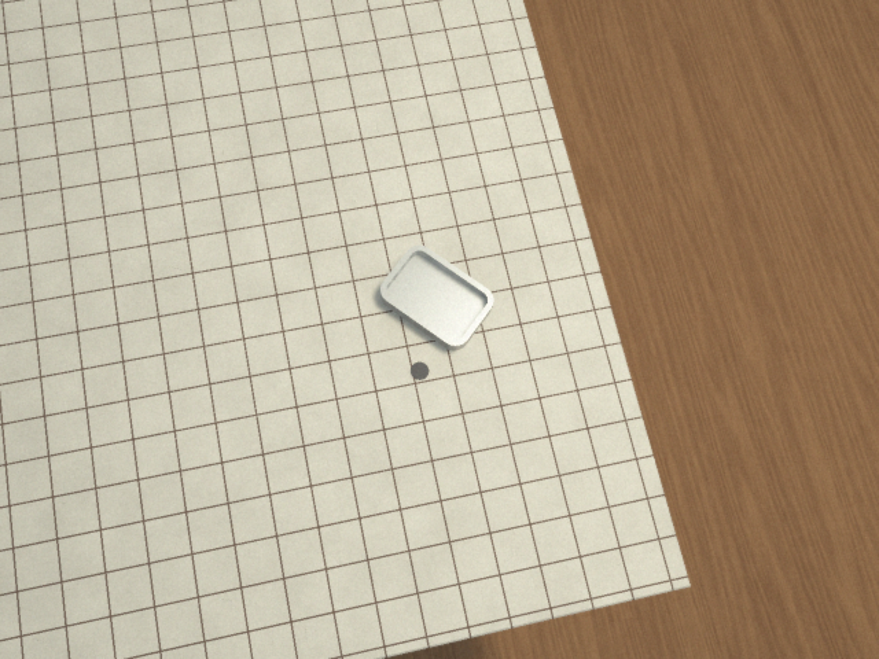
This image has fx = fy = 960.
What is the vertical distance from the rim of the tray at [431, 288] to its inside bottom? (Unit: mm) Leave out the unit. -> 15
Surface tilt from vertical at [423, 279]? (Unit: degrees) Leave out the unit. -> 90
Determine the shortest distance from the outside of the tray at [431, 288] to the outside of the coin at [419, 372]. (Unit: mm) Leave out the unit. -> 31
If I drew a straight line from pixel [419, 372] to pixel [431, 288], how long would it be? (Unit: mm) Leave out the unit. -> 108
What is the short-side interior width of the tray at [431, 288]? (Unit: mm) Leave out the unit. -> 73
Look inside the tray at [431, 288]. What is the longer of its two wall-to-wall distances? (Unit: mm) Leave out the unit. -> 113
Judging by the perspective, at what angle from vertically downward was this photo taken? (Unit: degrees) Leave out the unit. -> 18
